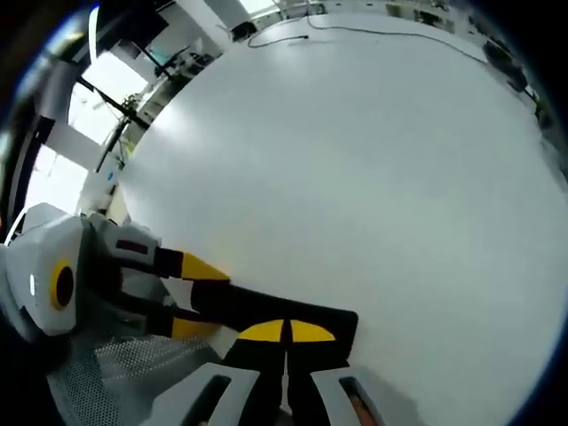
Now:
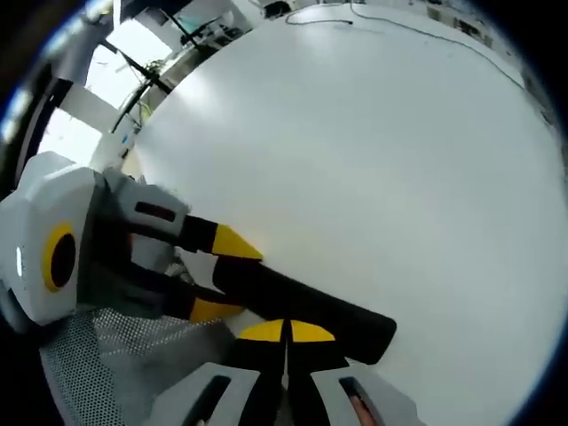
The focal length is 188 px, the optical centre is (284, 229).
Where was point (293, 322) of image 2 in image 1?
on the gripper
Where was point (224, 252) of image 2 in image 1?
[193, 276]
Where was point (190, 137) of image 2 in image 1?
[166, 171]
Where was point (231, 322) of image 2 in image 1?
[210, 338]
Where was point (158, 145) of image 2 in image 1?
[140, 181]
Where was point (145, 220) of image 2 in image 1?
[124, 254]
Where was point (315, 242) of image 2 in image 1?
[277, 257]
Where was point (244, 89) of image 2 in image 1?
[211, 120]
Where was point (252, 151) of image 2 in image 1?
[218, 180]
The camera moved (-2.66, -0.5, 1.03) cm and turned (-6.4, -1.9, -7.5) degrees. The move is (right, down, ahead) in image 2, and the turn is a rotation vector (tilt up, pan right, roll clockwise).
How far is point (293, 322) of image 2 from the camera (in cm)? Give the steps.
In image 1: it moves with the camera, so can't triangulate
Estimated depth ≈ 10.0 cm
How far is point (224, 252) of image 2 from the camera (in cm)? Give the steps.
In image 1: (193, 276)
Lens distortion: too large to triangulate
Estimated depth ≈ 12.3 cm
